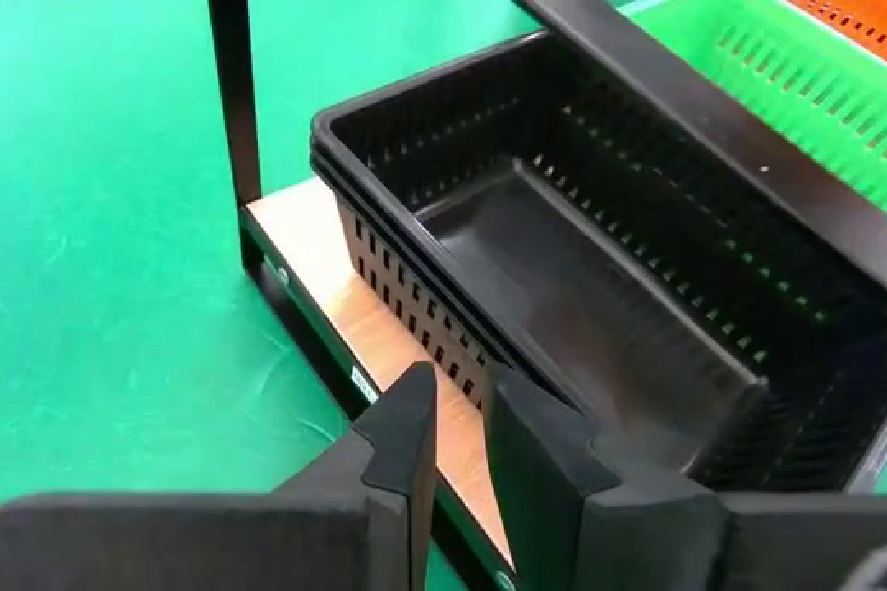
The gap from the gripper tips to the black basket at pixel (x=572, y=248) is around 0.108 meters.
